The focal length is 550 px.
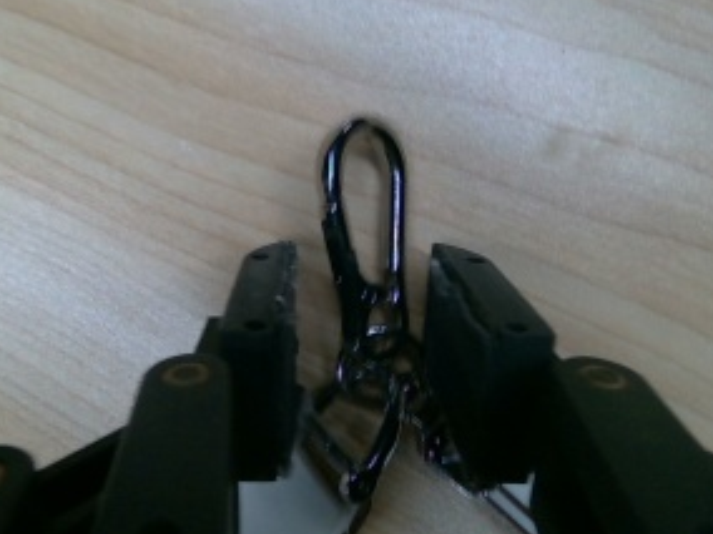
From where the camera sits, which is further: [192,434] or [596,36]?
[596,36]

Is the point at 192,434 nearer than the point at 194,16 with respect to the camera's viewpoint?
Yes

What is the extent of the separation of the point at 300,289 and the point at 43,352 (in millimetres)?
53

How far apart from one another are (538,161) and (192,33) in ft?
0.23

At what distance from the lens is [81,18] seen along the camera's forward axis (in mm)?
100

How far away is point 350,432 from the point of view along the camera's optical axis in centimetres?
11.4

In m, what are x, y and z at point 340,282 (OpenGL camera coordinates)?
(-0.003, -0.003, -0.108)

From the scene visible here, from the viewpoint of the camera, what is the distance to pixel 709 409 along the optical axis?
12.0cm

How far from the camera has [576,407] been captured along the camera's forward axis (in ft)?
0.22

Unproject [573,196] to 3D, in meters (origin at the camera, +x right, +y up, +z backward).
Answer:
(0.043, 0.014, -0.112)

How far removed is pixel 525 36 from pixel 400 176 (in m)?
0.04

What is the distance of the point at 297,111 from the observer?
10.5 centimetres

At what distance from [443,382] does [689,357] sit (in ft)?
0.21

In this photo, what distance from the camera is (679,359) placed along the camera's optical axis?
11.8 cm

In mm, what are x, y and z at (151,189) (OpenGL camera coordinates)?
(-40, 15, -104)

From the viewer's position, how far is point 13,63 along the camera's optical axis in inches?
3.92

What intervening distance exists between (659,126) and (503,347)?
0.07 m

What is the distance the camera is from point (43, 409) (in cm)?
10.7

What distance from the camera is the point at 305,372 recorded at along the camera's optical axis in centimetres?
11.1
